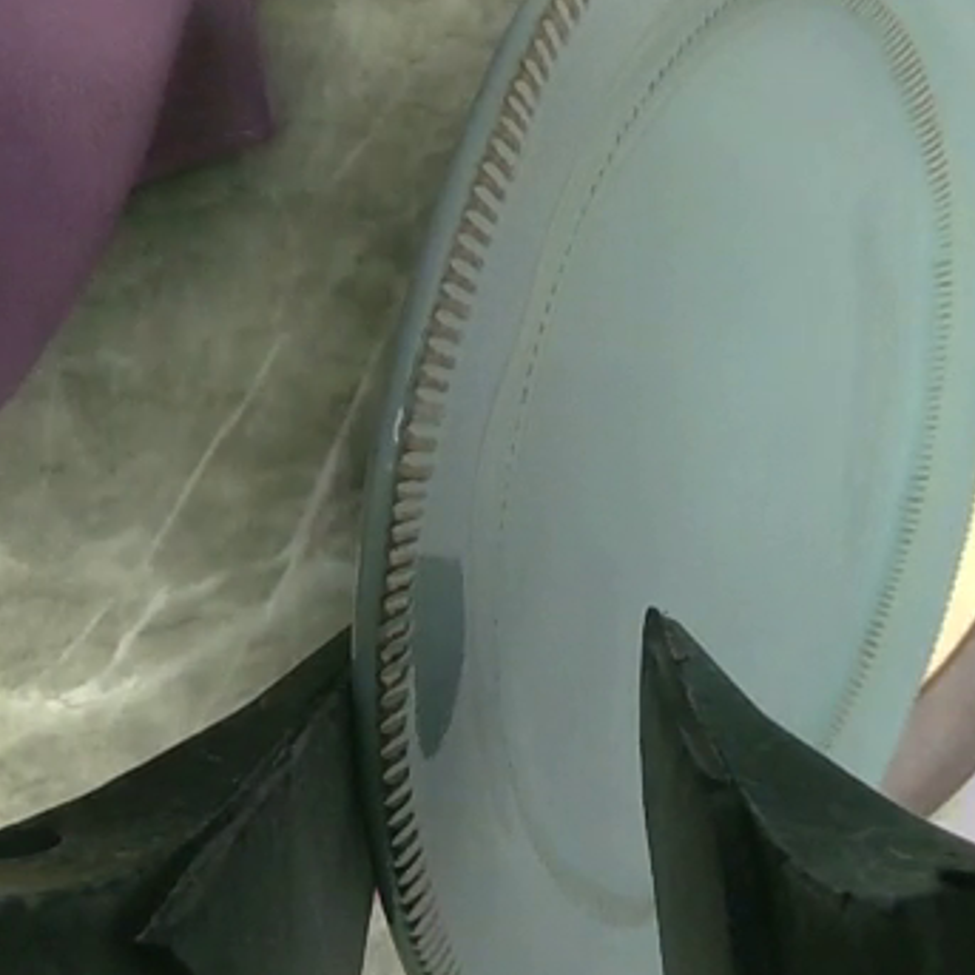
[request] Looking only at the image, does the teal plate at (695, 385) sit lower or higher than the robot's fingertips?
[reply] higher
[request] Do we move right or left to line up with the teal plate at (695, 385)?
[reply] right
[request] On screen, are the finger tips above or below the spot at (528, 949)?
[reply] above
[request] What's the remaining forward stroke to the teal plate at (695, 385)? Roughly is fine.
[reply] 5 centimetres
